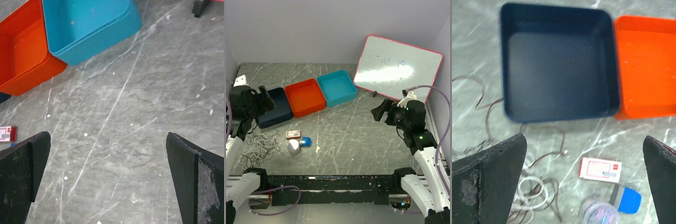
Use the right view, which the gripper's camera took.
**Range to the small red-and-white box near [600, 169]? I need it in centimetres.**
It's 36.0 cm away.

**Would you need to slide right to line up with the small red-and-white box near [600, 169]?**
Yes.

